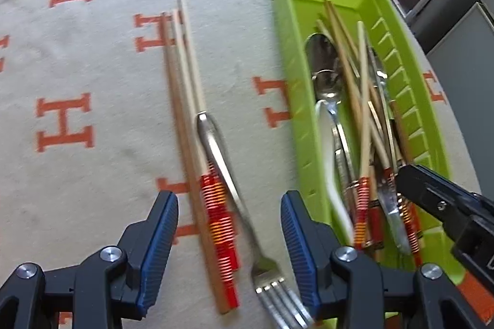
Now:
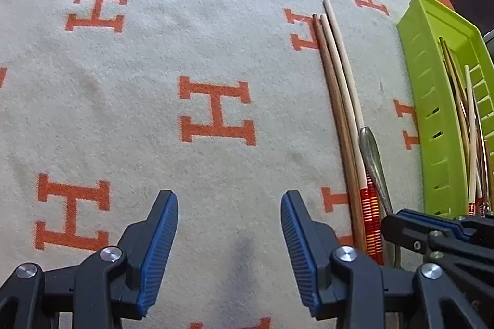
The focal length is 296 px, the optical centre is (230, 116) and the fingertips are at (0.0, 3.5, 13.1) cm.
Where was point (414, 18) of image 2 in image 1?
out of view
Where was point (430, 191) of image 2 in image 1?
[301, 169]
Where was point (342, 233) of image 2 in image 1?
[182, 221]
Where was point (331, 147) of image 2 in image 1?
[167, 138]
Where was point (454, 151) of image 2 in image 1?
[311, 123]
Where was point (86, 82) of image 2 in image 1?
out of view
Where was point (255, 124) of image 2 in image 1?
[93, 128]
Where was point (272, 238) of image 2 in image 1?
[108, 227]
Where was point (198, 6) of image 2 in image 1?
[58, 34]
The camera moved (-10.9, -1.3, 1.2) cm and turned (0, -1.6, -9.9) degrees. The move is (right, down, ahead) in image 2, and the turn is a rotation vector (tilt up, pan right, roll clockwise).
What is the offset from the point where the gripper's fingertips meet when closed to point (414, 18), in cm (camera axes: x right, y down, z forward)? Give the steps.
In image 1: out of view, so can't triangulate
Estimated depth: about 23.5 cm
Right of the camera: about 17.9 cm
Down from the camera: about -9.5 cm
From the fingertips = (right, down, depth) - fingertips = (17.9, -9.5, 23.5) - (0.0, 3.5, 13.1) = (17.9, -13.0, 10.4) cm
Is that point where the fingertips would close? no
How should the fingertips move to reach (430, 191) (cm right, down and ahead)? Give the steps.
In image 1: (301, 169)
Lens distortion: too large to triangulate
Estimated depth: about 18.8 cm
Right of the camera: about 15.8 cm
Down from the camera: about 5.9 cm
From the fingertips = (right, down, depth) - fingertips = (15.8, 5.9, 18.8) - (0.0, 3.5, 13.1) = (15.8, 2.4, 5.7) cm
Is that point where the fingertips would close? no
